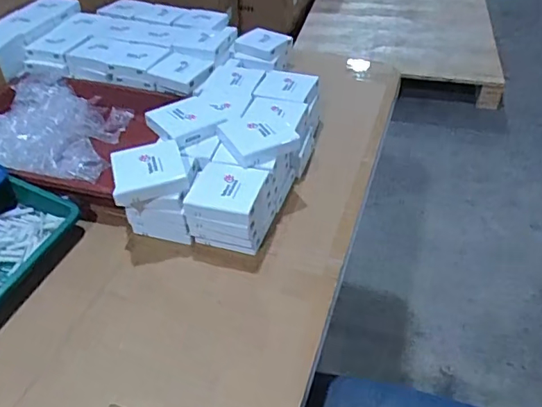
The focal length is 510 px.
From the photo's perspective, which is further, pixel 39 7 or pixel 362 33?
pixel 362 33

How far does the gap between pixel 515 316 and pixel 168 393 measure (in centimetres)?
125.3

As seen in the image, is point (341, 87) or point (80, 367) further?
point (341, 87)

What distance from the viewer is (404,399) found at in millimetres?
537

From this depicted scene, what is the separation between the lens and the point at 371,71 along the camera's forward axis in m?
1.023

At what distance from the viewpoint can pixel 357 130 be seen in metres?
1.124

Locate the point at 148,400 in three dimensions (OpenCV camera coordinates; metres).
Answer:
(-0.124, 0.199, 0.514)

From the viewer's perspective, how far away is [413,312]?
149.0 cm

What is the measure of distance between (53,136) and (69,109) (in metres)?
0.063

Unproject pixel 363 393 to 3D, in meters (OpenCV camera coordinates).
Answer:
(0.103, 0.212, 0.568)

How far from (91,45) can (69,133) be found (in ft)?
0.770

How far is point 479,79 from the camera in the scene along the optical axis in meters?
2.401

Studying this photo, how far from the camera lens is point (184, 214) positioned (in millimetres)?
635

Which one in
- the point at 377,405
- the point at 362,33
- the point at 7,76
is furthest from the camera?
the point at 362,33

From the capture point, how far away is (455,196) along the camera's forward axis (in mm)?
1876

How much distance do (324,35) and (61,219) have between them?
2123mm

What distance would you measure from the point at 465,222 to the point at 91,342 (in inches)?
58.63

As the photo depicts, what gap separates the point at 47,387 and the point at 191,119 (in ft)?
1.262

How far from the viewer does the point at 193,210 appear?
62.5cm

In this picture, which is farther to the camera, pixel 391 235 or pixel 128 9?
pixel 391 235

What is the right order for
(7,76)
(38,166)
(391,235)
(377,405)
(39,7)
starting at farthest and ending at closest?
(391,235) > (39,7) > (7,76) > (38,166) > (377,405)

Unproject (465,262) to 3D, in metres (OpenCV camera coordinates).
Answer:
(0.625, 0.189, 1.636)

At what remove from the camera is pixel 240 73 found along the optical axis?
871mm
